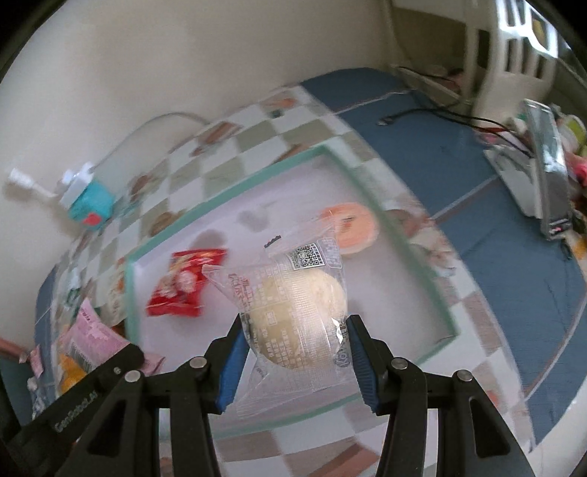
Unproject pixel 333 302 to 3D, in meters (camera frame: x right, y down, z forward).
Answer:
(0.020, 0.032, 0.111)

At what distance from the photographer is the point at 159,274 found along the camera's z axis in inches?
10.06

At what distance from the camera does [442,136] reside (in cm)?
25.1

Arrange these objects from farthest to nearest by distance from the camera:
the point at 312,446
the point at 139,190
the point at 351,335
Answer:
the point at 139,190, the point at 312,446, the point at 351,335

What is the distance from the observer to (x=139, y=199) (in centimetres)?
36.6

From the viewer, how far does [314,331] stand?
0.342 ft

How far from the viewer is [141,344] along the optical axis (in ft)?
0.671

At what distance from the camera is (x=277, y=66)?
14.67 inches

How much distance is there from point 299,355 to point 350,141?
0.872 feet

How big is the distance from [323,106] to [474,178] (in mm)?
254

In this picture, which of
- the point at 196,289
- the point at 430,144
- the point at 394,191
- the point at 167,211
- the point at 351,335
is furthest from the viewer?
the point at 167,211

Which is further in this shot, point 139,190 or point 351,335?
point 139,190

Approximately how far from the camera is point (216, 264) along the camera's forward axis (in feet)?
0.740

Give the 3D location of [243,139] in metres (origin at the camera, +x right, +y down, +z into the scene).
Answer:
(-0.081, -0.163, 0.345)

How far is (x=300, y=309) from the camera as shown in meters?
0.107

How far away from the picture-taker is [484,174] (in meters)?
0.208

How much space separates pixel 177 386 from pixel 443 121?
1.342 feet

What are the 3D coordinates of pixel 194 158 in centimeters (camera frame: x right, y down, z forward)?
(-17.5, -14.5, 36.5)

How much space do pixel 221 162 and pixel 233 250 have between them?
6.45 inches

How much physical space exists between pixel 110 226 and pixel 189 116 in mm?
276

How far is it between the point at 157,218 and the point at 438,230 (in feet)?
1.234

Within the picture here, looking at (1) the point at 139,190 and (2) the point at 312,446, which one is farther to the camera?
(1) the point at 139,190

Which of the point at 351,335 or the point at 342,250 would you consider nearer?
the point at 351,335
